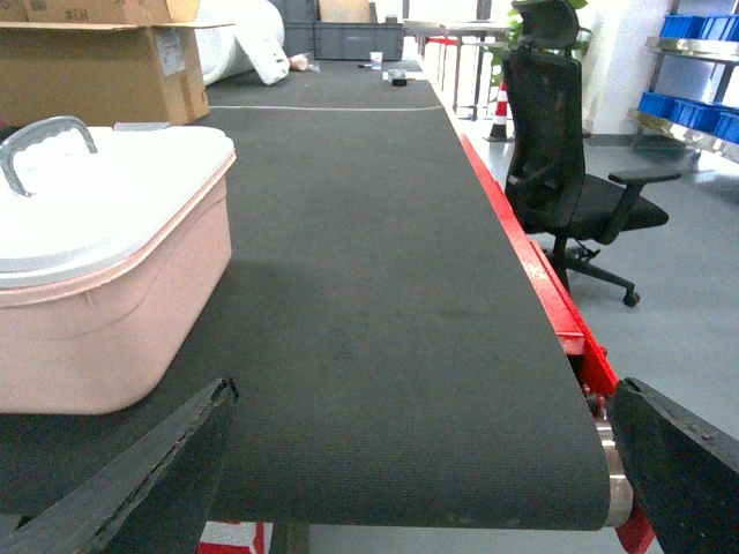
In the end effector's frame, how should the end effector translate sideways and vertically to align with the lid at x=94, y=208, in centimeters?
21.8 left / 4.8 down
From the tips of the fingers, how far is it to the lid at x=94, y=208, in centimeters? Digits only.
32.7
